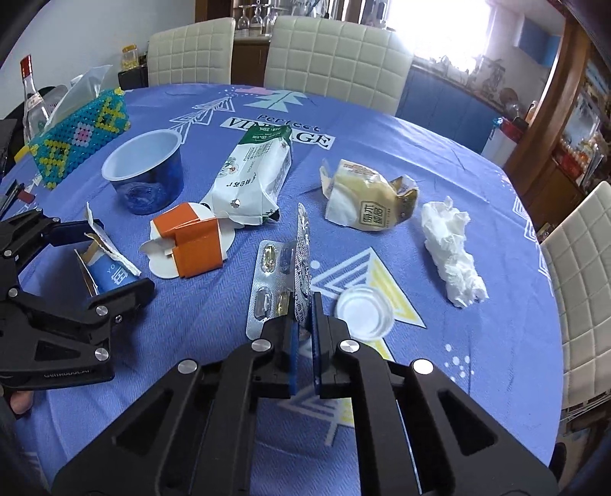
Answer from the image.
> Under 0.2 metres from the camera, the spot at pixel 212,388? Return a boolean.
True
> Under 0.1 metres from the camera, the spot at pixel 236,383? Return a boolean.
True
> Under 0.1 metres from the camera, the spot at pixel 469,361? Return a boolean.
False
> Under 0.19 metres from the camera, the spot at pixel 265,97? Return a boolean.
False
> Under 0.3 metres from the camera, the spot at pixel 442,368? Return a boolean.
True
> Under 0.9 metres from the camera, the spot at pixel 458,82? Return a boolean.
False
